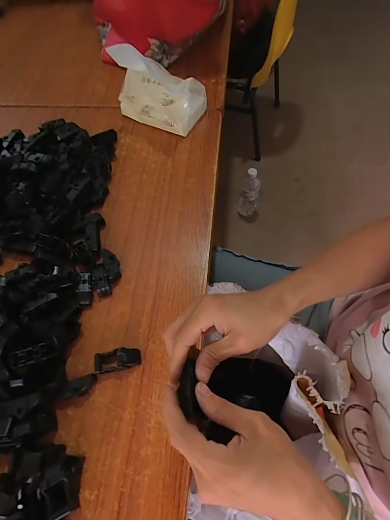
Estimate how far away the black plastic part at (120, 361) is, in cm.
33.5
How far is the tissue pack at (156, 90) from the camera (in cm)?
48.4
